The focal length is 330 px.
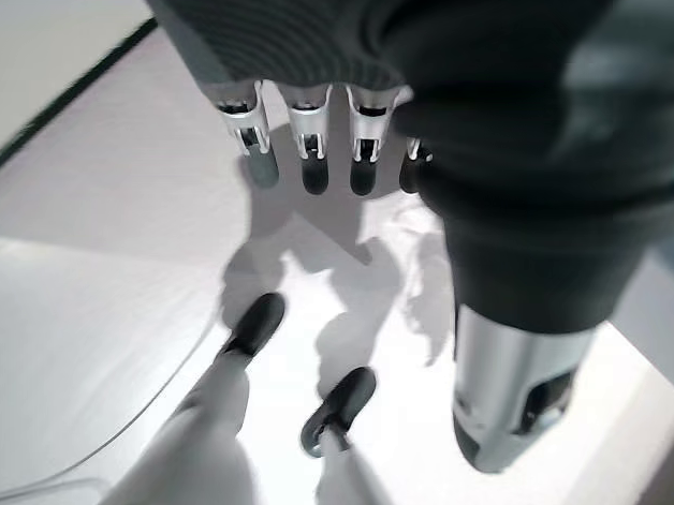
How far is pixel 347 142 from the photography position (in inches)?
28.38

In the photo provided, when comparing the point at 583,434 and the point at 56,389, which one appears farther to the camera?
the point at 583,434

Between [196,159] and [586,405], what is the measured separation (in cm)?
105.1

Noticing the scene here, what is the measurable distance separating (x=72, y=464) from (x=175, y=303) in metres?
0.335

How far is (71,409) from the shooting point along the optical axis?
581mm

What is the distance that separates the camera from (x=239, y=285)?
0.662 meters

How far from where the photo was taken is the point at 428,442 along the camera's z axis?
2.352ft

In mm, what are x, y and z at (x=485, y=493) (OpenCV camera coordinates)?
(343, 558, 736)

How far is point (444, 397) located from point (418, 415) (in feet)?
0.244

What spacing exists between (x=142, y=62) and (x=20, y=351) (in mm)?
570

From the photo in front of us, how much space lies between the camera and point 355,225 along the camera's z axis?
713 millimetres

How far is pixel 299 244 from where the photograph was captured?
2.262 feet

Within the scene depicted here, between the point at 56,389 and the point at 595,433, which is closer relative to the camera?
the point at 56,389

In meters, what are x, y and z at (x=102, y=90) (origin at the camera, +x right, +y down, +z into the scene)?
(-0.433, -0.296, 0.639)

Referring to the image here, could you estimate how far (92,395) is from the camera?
0.591 metres

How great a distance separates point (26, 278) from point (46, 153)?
0.226m

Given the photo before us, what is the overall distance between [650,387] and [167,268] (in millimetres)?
1190

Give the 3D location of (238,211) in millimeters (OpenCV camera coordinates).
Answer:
(-198, -81, 671)

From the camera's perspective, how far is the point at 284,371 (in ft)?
2.178

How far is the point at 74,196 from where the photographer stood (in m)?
0.616
